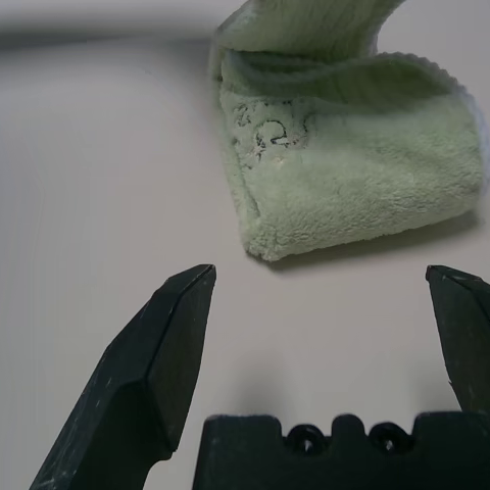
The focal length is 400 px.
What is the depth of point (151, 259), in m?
0.211
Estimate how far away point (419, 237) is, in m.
0.237
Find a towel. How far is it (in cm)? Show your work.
Position in the image: (351, 143)
Endpoints: (222, 139), (460, 85)
Size in pixels = √((460 - 222)² + (139 - 85)²) = 244 px
Physical size ≈ 13.8 cm
Depth = focal length × physical size / size in pixels = 400 × 13.8 / 244 = 22.6 cm
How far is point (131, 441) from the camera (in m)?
0.077
